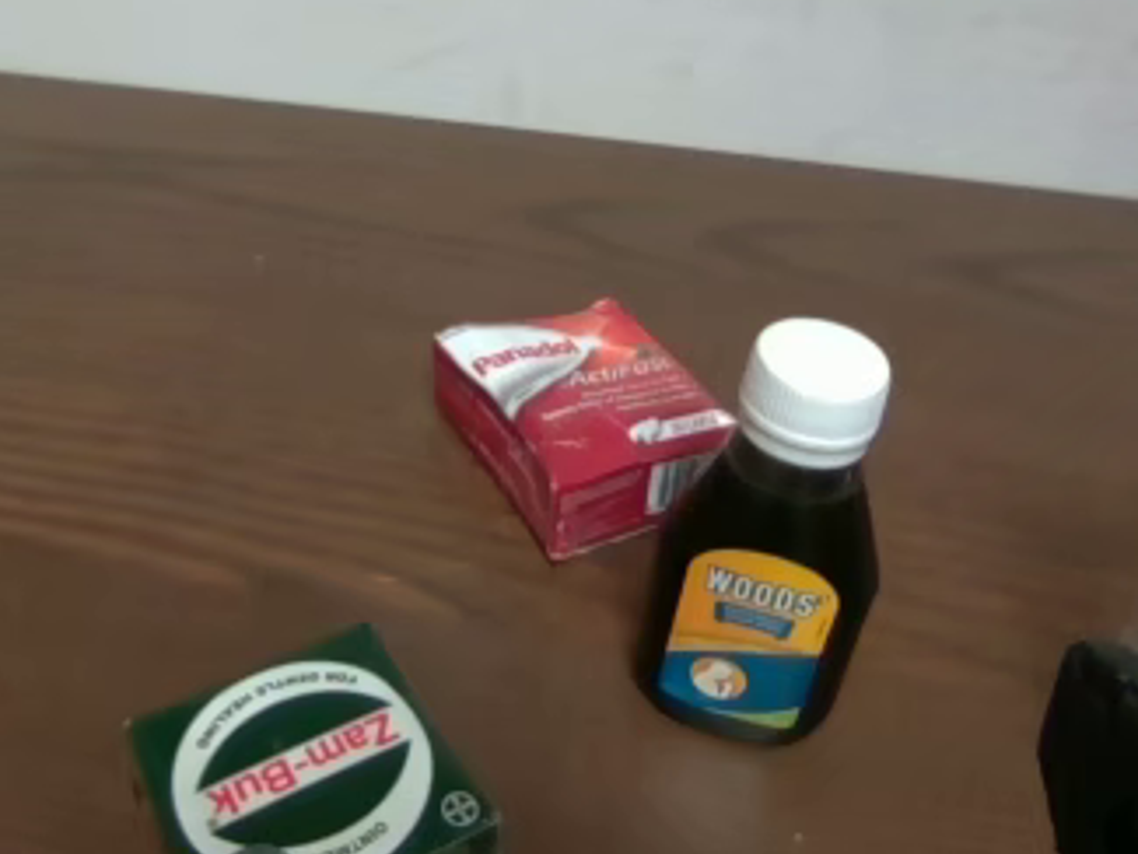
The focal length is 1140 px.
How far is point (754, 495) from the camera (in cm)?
25.3
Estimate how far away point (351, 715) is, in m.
0.258
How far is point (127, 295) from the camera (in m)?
0.452
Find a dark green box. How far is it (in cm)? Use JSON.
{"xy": [302, 778], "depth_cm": 24.4}
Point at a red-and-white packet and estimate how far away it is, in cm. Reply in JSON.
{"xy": [583, 411], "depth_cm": 34.8}
